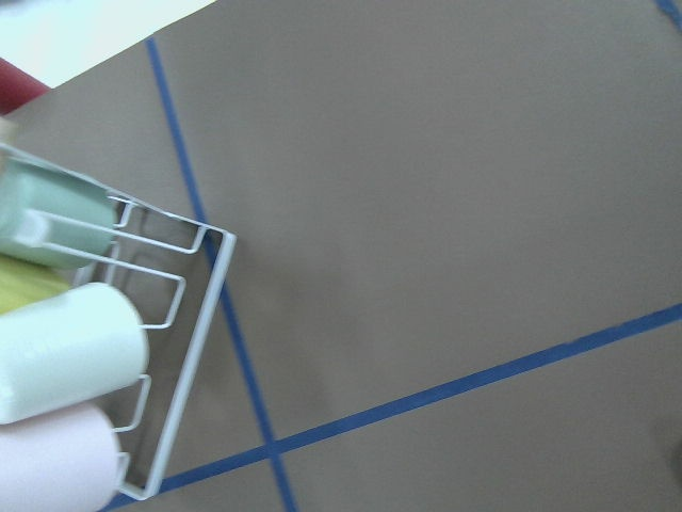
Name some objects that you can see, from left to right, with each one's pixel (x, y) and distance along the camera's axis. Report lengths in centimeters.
1. red object: [17, 88], 55.5 cm
2. yellow-green cup: [22, 284], 32.4 cm
3. mint green cup: [25, 187], 29.3 cm
4. white wire rack: [33, 229], 27.7 cm
5. white cup: [88, 341], 29.9 cm

